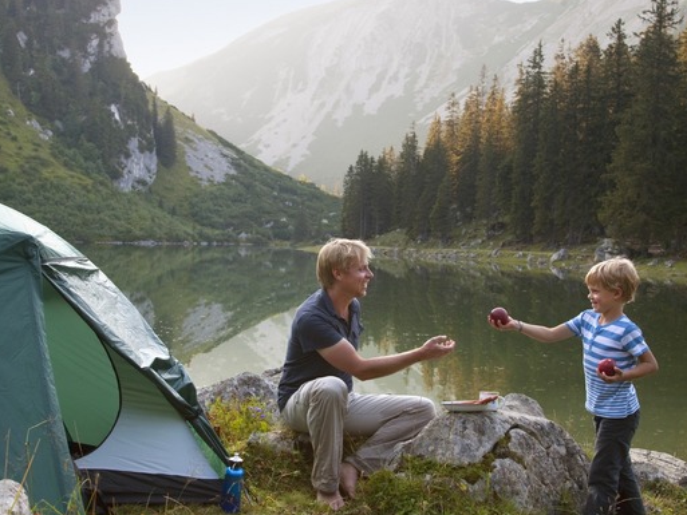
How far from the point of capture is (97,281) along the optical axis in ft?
18.7

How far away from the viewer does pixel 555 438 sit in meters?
5.22

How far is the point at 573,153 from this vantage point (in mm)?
46619

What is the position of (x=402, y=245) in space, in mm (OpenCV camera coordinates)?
(6387, -1302, 73410)

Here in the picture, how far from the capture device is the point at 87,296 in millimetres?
5319

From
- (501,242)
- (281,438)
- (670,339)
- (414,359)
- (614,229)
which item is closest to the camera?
(414,359)

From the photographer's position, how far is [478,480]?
460cm

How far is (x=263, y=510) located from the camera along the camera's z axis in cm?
484

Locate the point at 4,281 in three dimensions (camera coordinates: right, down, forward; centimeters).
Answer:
(-231, 16, 451)

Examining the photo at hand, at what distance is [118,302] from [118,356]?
0.50 meters

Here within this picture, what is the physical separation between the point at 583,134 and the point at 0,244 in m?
46.9

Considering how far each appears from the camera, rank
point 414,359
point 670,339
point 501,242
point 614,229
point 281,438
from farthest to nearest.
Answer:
point 501,242, point 614,229, point 670,339, point 281,438, point 414,359

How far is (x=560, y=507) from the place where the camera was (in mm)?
4893

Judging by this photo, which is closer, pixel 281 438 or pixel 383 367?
pixel 383 367

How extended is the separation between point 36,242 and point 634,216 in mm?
36816

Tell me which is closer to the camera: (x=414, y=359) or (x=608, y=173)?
(x=414, y=359)

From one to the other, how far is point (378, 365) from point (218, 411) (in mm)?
3314

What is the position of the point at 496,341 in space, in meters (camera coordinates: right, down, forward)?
(3.94, 2.18, 17.47)

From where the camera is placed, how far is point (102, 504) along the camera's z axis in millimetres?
4931

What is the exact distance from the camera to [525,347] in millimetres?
16790

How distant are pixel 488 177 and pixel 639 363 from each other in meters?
55.1

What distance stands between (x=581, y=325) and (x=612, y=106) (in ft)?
148

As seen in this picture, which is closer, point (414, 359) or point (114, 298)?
point (414, 359)
